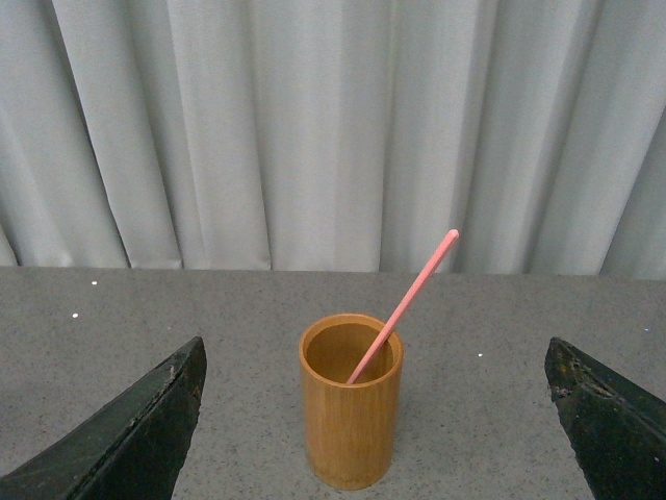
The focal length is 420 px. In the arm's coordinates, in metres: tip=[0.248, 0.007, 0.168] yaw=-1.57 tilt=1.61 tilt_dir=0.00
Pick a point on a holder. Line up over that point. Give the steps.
Holder: at (352, 417)
Going straight down, the gripper lands: below the image
Offset right in the image ~ 0.000 m
Offset up in the image ~ 0.135 m
Image right, in the arm's axes = (cos(yaw), sin(yaw)) = (cos(-1.57), sin(-1.57)) = (0.001, -1.000)
Image up, in the arm's axes = (-sin(yaw), cos(yaw)) = (1.000, 0.001)
Move = offset right * image right + offset up * image up = 0.000 * (0.001, -1.000) + 0.135 * (1.000, 0.001) = (0.135, 0.000) m
New position = tip + move = (0.248, 0.007) + (0.135, 0.000) = (0.383, 0.007) m
Length of the move = sqrt(0.135**2 + 0.000**2) = 0.135 m
Lined up before the move (within 0.02 m)? 0.135 >= 0.02, so no
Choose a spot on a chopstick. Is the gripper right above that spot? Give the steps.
Chopstick: at (403, 306)
Going straight down, the gripper lands: below the image
Offset right in the image ~ 0.041 m
Offset up in the image ~ 0.184 m
Image right, in the arm's axes = (cos(yaw), sin(yaw)) = (cos(-1.57), sin(-1.57)) = (0.001, -1.000)
Image up, in the arm's axes = (-sin(yaw), cos(yaw)) = (1.000, 0.001)
Move = offset right * image right + offset up * image up = 0.041 * (0.001, -1.000) + 0.184 * (1.000, 0.001) = (0.184, -0.041) m
New position = tip + move = (0.248, 0.007) + (0.184, -0.041) = (0.432, -0.034) m
Length of the move = sqrt(0.184**2 + (-0.041)**2) = 0.189 m
Lined up (within 0.02 m)? 0.189 >= 0.02, so no
